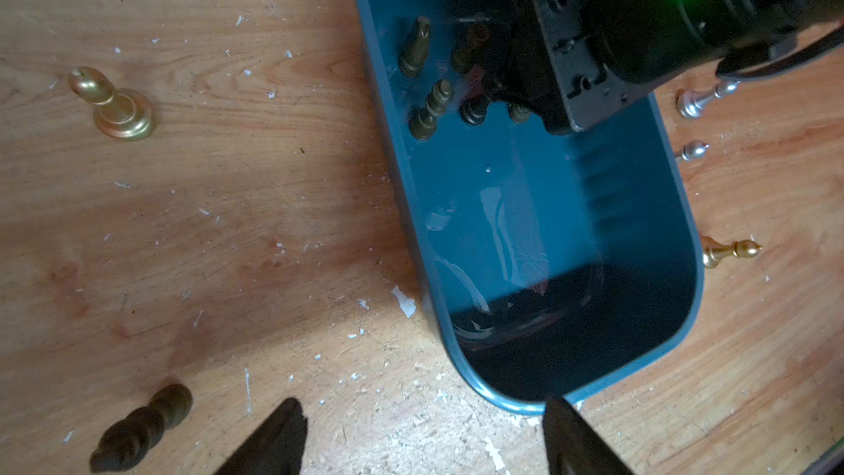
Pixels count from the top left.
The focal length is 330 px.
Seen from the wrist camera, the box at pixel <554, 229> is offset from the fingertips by four inches to the right.
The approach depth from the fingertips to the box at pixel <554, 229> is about six inches.
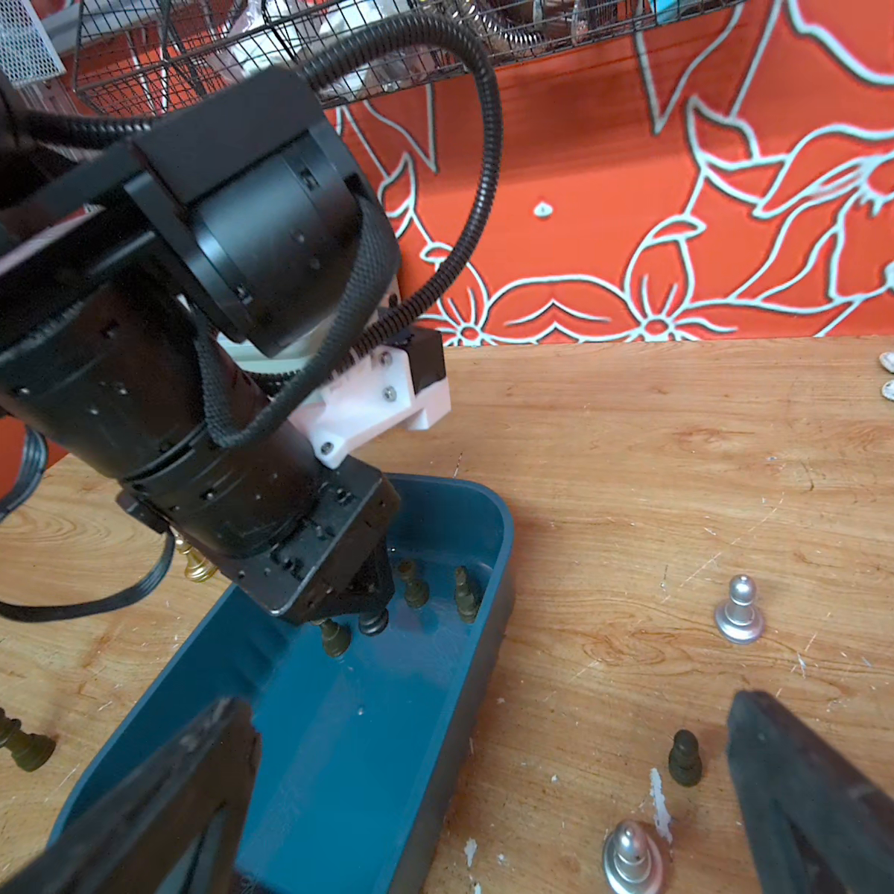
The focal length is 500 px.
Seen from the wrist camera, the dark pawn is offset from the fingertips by three inches to the right.
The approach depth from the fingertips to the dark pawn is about three inches.
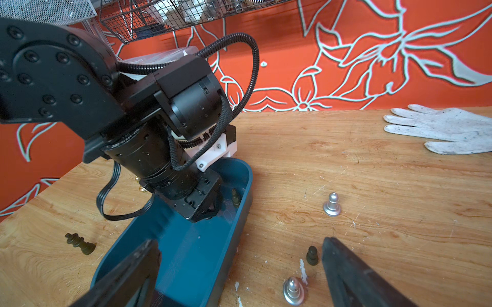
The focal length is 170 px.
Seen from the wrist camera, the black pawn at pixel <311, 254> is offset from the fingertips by four inches to the right.
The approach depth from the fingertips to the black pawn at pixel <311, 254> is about three inches.
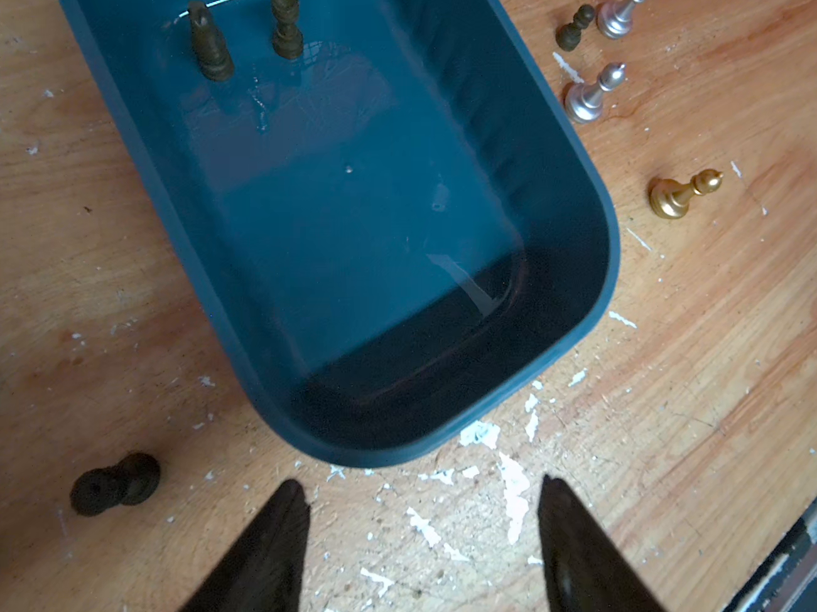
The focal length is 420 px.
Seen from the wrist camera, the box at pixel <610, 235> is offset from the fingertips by three inches to the right.
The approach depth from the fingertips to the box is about four inches.
